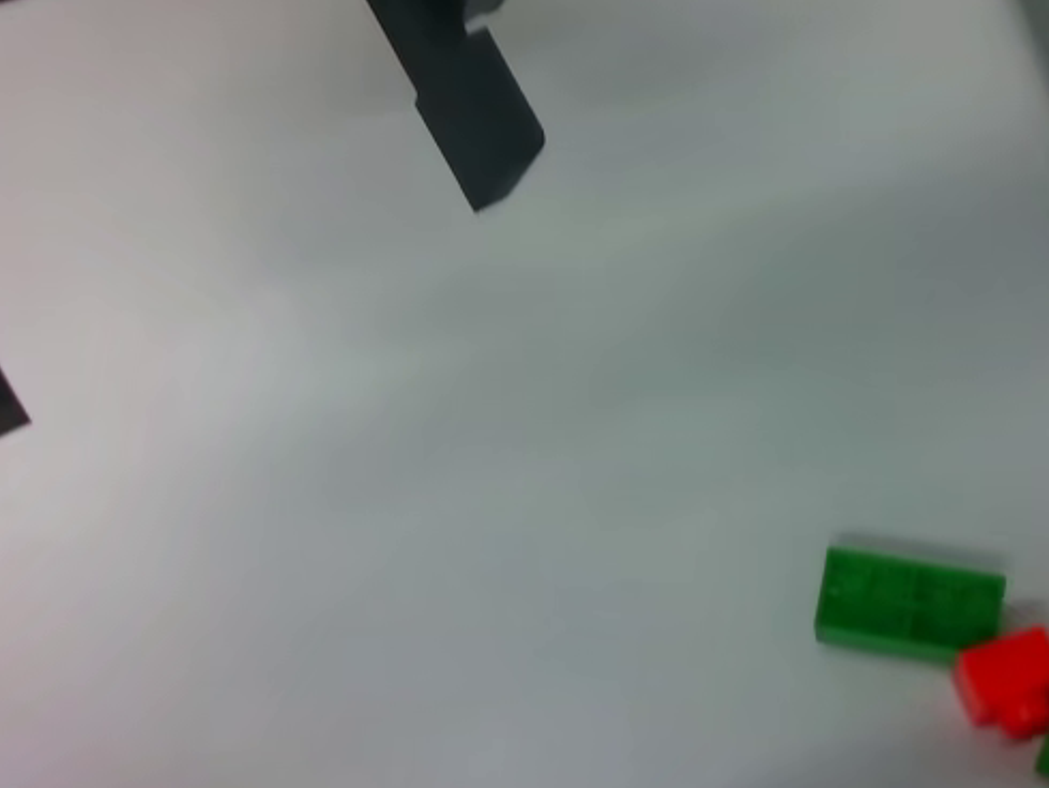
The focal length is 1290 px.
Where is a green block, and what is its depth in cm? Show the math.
Position in the image: (893, 607)
Opposite edges: (819, 593), (999, 622)
Apparent size = sqrt((999 - 819)^2 + (622 - 593)^2) = 182 px
Real size: about 3.1 cm
Depth = focal length * real size / apparent size = 1290 * 3.1 / 182 = 22.0 cm
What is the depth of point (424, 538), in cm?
26.2
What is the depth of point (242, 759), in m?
0.25
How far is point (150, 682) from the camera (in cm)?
25.7
